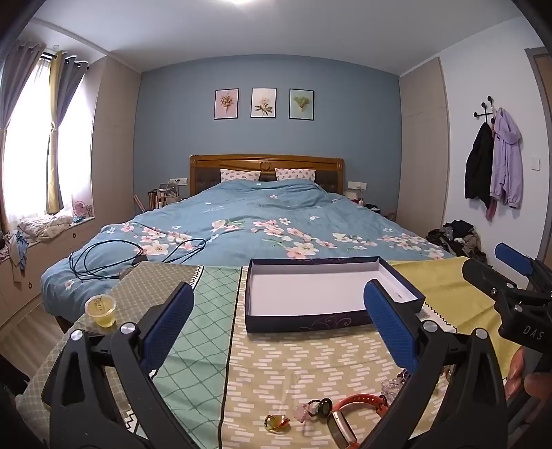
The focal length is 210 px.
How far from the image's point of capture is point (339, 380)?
0.19m

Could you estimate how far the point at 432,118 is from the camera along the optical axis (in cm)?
169.1

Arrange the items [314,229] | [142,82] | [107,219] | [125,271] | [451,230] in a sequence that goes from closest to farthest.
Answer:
[125,271] → [314,229] → [451,230] → [107,219] → [142,82]

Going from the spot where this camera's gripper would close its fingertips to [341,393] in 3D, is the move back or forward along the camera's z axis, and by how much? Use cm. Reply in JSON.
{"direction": "forward", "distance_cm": 3.6}

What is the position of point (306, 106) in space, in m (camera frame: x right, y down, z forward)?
(0.344, -1.396, 2.286)

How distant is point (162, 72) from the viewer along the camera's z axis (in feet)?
6.76

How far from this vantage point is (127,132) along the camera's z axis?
2.12 m

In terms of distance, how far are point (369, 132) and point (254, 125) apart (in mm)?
1447

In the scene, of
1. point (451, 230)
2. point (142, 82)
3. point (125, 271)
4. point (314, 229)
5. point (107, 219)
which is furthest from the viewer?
point (142, 82)

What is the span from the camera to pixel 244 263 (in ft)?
2.03

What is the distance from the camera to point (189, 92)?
2.18 metres

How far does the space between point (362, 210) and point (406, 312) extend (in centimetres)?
160.9

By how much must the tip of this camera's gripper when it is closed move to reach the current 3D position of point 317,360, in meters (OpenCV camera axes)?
(0.048, 0.135, 0.090)

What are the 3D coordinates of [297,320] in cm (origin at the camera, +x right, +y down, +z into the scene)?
(2.6, 13.2, 26.6)

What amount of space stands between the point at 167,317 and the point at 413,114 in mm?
2965

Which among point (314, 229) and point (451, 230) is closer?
point (314, 229)

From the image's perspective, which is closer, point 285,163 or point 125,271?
point 125,271

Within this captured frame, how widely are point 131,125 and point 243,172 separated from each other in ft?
5.94

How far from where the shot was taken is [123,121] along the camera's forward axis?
1971 millimetres

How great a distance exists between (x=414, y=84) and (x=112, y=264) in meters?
3.25

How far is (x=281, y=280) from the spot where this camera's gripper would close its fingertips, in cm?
29.9

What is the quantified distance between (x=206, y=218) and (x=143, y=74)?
2.79 m

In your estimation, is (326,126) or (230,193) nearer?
(230,193)

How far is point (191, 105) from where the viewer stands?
2.23 meters

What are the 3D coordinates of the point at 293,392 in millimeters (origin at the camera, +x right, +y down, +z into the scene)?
(16, 181, 173)

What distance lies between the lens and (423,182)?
2.03 metres

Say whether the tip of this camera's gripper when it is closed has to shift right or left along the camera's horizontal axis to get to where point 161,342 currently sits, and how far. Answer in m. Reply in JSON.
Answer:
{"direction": "left", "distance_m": 0.046}
